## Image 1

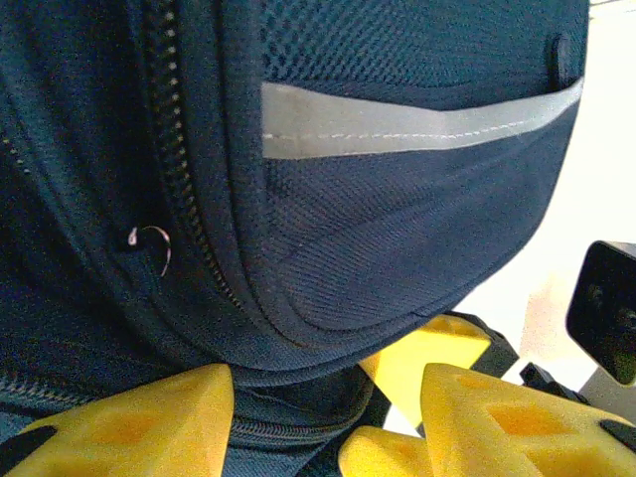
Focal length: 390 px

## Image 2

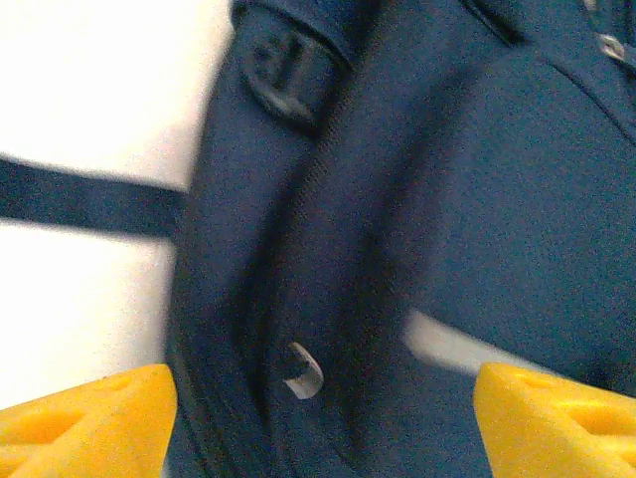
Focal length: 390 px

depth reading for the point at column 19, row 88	0.151 m
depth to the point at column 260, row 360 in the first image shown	0.093 m
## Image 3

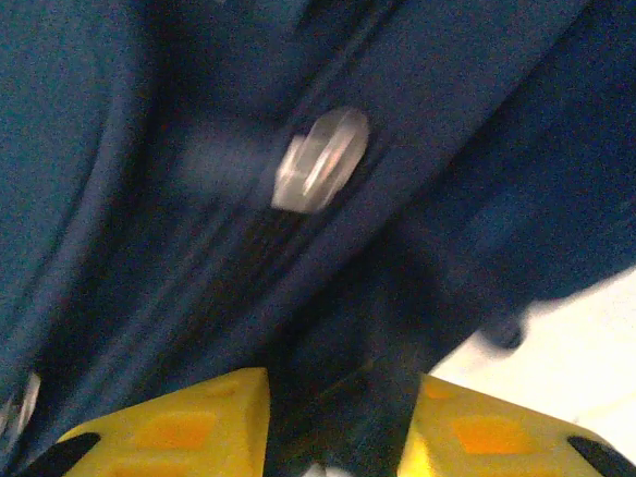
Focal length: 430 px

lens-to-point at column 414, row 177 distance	0.087 m
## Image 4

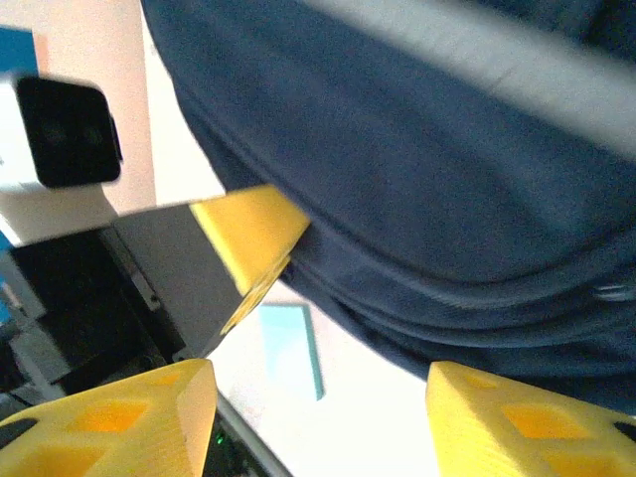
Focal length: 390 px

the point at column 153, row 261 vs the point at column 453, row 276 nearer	the point at column 453, row 276
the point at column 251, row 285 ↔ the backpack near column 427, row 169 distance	0.066 m
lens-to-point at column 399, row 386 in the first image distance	0.177 m
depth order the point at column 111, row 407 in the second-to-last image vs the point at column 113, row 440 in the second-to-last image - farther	the point at column 111, row 407 in the second-to-last image
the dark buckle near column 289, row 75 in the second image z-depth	0.165 m
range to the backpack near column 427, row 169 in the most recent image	0.100 m
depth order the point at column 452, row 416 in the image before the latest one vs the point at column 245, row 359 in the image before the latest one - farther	the point at column 245, row 359 in the image before the latest one
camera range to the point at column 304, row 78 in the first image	0.068 m
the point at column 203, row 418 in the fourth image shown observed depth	0.086 m
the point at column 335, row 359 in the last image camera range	0.295 m
